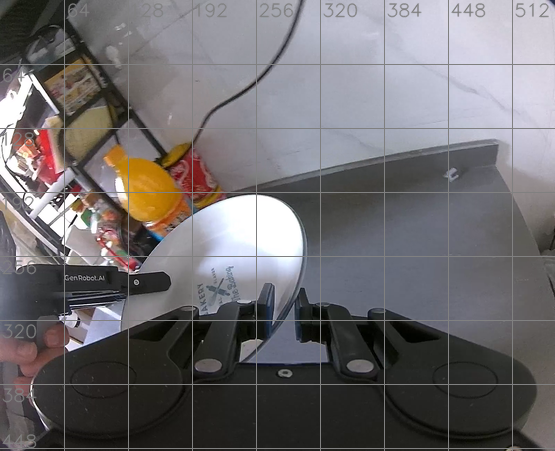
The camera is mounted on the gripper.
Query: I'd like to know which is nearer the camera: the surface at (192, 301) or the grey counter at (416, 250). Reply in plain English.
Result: It looks like the surface at (192, 301) is nearer.
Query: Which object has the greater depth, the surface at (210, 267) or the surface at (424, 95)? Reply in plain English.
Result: It's the surface at (424, 95).
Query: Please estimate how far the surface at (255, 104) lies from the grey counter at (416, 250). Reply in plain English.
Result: Best guess: 32.4 cm.
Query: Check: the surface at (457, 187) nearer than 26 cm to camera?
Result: no
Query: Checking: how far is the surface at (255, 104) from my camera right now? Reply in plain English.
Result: I'd estimate 36.4 cm.
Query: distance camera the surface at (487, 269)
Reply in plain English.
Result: Approximately 26.3 cm.
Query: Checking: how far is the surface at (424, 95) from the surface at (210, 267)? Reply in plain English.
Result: It's about 36.9 cm.
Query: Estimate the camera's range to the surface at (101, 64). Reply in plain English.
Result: 28.4 cm.
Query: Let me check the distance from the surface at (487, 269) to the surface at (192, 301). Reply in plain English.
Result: Close to 35.0 cm.
